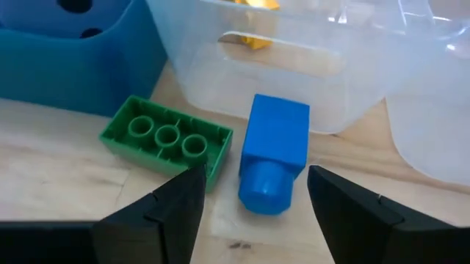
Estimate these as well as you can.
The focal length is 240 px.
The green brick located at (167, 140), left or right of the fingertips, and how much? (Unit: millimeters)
For the green brick located at (167, 140): 49 millimeters left.
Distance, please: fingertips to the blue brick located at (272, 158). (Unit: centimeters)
1.1 centimeters.
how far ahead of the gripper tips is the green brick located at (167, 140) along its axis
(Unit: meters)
Around 0.028 meters forward.
